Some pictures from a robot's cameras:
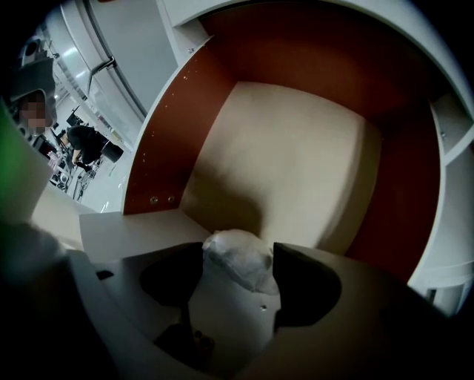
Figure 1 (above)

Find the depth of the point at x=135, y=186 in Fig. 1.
approximately 10.9 centimetres
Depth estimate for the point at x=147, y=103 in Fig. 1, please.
approximately 20.7 centimetres
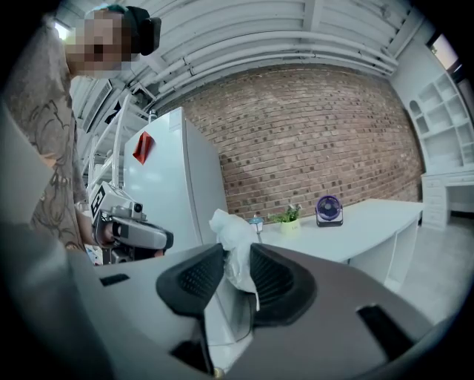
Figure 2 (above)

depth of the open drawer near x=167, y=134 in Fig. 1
approximately 11.9 centimetres
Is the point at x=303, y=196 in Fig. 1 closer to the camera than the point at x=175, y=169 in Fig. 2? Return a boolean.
true
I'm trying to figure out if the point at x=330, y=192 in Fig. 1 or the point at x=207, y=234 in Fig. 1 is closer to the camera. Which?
the point at x=330, y=192 in Fig. 1
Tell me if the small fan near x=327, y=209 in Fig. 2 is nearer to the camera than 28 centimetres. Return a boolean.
false
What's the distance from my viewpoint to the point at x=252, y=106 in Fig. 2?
approximately 98.1 centimetres
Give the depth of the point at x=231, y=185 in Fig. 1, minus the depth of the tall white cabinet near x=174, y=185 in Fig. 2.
-27.0 centimetres
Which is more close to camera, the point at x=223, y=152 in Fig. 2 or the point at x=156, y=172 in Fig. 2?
the point at x=156, y=172 in Fig. 2
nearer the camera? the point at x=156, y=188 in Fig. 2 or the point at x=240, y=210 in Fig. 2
the point at x=156, y=188 in Fig. 2
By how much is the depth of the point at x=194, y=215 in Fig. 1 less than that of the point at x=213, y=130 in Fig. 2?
88.4 centimetres
